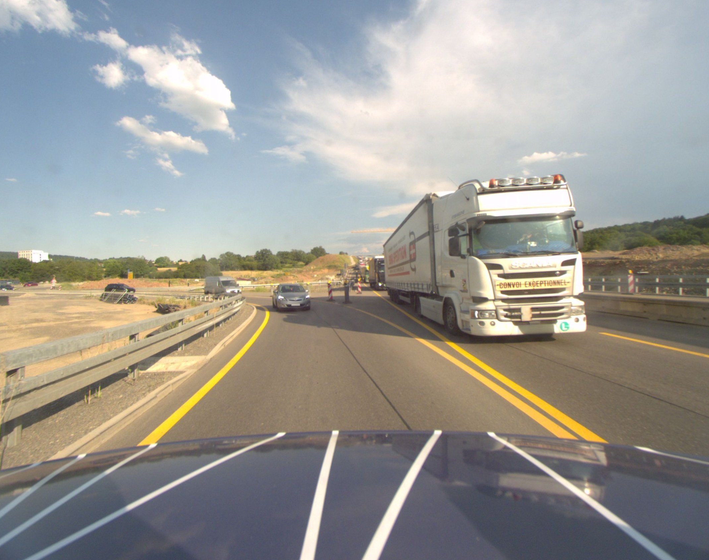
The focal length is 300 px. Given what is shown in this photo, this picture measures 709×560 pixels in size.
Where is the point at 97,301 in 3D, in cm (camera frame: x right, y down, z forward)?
(-3218, 271, 3588)

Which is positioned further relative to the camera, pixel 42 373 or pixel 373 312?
pixel 373 312

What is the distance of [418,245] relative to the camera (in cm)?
1068

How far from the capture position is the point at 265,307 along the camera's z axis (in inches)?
760

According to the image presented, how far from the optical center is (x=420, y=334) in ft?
28.5

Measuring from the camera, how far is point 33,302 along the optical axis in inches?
1322

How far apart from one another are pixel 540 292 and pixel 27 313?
1541 inches

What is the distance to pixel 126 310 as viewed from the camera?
28.2 metres

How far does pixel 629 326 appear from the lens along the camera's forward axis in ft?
29.7

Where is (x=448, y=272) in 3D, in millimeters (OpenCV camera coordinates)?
(2344, -182, 7749)

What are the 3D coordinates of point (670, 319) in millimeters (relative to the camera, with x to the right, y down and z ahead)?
(8658, 1079, 8908)

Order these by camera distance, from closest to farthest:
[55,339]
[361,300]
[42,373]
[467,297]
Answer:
1. [42,373]
2. [467,297]
3. [55,339]
4. [361,300]

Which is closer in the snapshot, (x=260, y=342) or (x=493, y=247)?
(x=260, y=342)

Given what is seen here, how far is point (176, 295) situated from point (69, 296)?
18.1 m

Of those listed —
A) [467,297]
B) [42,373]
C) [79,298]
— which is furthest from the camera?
[79,298]

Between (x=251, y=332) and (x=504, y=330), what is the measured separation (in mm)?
7296

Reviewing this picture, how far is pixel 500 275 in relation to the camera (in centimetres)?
675

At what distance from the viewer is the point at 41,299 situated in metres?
38.0

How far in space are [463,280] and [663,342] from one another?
4.49 meters

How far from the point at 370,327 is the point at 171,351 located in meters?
6.08

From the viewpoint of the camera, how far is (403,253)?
45.4 feet

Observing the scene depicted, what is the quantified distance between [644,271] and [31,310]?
189ft

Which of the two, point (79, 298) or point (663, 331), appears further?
point (79, 298)
